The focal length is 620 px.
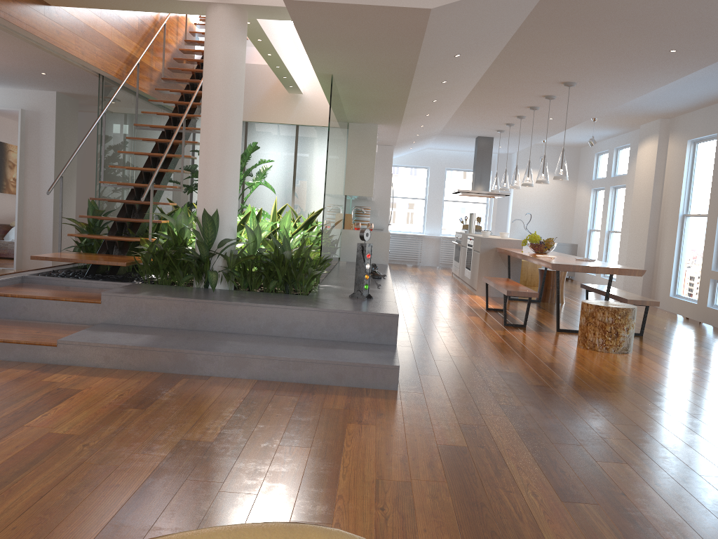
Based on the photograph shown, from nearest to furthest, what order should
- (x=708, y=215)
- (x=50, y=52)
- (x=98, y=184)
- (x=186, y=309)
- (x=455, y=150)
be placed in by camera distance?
(x=186, y=309), (x=50, y=52), (x=98, y=184), (x=708, y=215), (x=455, y=150)

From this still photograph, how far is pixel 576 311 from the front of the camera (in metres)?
7.86

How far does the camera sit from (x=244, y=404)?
3291mm

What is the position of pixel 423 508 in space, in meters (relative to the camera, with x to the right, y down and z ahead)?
(0.24, 0.87, 2.26)

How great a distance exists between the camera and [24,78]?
7.29 m

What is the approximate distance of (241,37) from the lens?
192 inches

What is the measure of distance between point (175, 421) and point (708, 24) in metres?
4.33

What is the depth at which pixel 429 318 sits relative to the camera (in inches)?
256

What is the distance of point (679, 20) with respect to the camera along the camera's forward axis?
169 inches

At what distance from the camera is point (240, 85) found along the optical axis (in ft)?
16.2

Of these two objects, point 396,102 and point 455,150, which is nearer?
point 396,102

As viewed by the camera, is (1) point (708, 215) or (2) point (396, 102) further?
(1) point (708, 215)

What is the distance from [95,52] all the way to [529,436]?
5298 millimetres

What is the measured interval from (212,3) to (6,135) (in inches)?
187

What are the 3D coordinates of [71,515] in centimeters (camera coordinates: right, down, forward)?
(-94, 80, 203)

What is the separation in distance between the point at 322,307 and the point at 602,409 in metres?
1.92

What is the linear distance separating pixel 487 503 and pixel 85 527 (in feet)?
4.58

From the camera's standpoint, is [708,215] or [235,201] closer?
[235,201]

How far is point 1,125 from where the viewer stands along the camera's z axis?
804 cm

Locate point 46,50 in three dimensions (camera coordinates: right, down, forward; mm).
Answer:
(-2762, -1931, 5498)

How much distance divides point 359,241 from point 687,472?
6.16 meters

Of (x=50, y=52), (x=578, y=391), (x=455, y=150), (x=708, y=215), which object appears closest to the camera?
(x=578, y=391)

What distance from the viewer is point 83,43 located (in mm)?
5723
